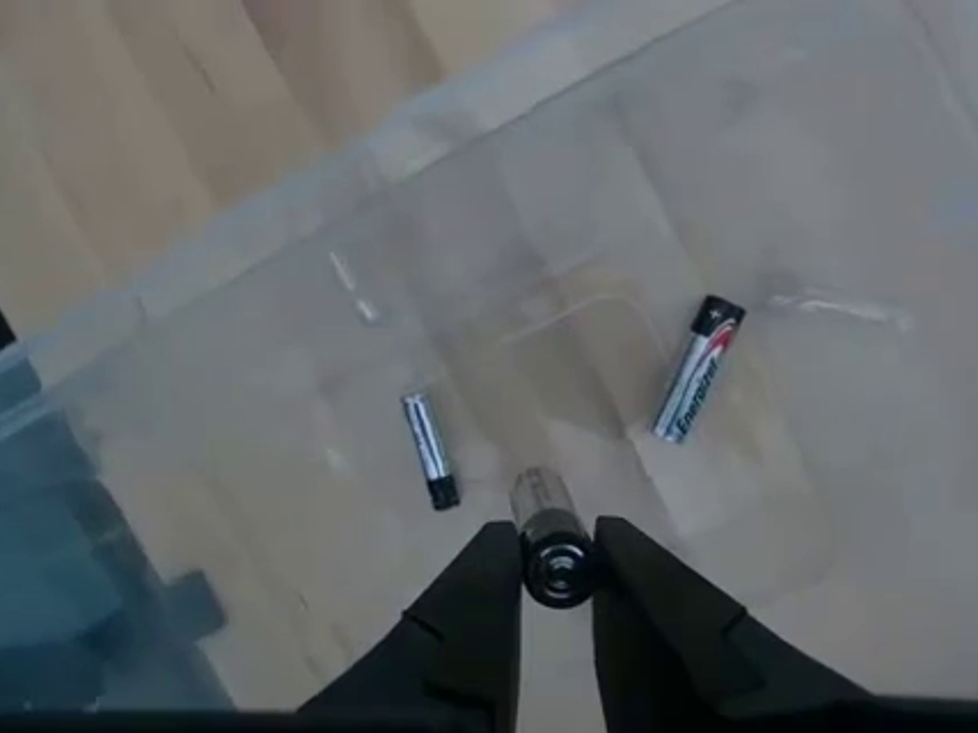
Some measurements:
Operator: Determine the axial distance between the fingertips and the battery @ (720, 317). Use centimetres.
Robot: 13.8 cm
Operator: Which way must you shift to be aligned with the battery @ (720, 317): left or right?
Robot: Right
